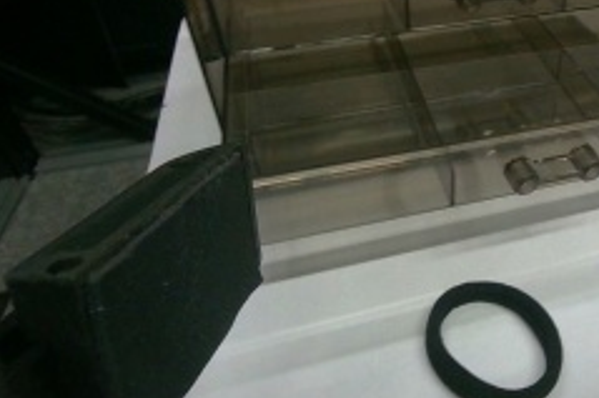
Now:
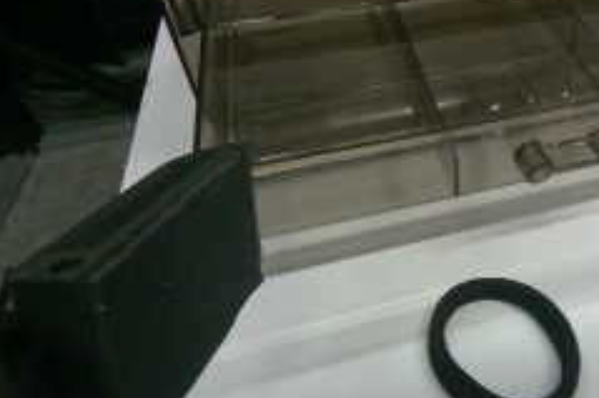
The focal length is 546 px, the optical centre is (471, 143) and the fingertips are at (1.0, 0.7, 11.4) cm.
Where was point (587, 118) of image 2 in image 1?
[569, 138]
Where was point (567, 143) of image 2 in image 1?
[551, 159]
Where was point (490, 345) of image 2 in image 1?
[483, 340]
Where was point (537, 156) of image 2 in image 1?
[524, 170]
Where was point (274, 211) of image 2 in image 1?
[282, 220]
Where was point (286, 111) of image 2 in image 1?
[298, 130]
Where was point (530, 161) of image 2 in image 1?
[518, 174]
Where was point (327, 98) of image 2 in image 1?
[334, 119]
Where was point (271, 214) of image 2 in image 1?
[279, 222]
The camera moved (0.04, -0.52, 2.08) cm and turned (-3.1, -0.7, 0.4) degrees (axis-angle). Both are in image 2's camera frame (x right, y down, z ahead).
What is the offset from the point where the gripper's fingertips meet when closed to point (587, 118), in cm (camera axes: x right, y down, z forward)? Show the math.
In image 1: (569, 138)
Lens distortion: small
With the camera's turn undone = (569, 138) rotated by (3.1, 0.7, -0.4) degrees = (576, 108)
Shift in x = 576 - 587 = -11 px
Pixels from centre = 576 - 471 = 105 px
Depth = (focal length * move right - pixels from centre * move ahead) / shift = (546 * 0.04 - 105 * 2.08) / (-11) = (21.84 - 218.4) / (-11) = -196.56 / (-11) = 17.9 cm
Right of the camera = (x - centre x) * depth / focal length = (587 - 471) * 17.9 / 546 = 3.8 cm
Down from the camera = (y - centre y) * depth / focal length = (118 - 143) * 17.9 / 546 = -0.8 cm
From the fingertips = (right, down, depth) - fingertips = (3.8, -0.8, 17.9) - (1.0, 0.7, 11.4) = (2.8, -1.5, 6.5) cm
If I closed now, would that point be between the fingertips? no
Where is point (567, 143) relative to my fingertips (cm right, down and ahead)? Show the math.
In image 1: (551, 159)
Lens distortion: small
With the camera's turn undone = (551, 159) rotated by (3.1, 0.7, -0.4) degrees = (558, 129)
Shift in y = 129 - 143 = -14 px
Pixels from centre = 129 - 143 = -14 px
Depth = (focal length * move down - pixels from centre * move ahead) / shift = (546 * (-0.52) - (-14) * 2.08) / (-14) = (-283.92 - (-29.12)) / (-14) = -254.8 / (-14) = 18.2 cm
Right of the camera = (x - centre x) * depth / focal length = (567 - 471) * 18.2 / 546 = 3.2 cm
Down from the camera = (y - centre y) * depth / focal length = (143 - 143) * 18.2 / 546 = 0.0 cm
From the fingertips = (right, down, depth) - fingertips = (3.2, 0.0, 18.2) - (1.0, 0.7, 11.4) = (2.2, -0.7, 6.8) cm
If I closed now, would that point be between the fingertips? no
